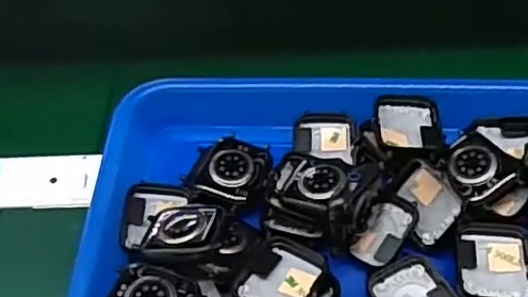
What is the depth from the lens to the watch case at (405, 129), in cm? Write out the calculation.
Edge pixels: (375, 129), (442, 129)
Real size parallel to the image plane: about 3.7 cm
Apparent size = 442 - 375 = 67 px
Focal length: about 660 px
Distance = focal length * real size / apparent size = 660 * 3.7 / 67 = 36.4 cm
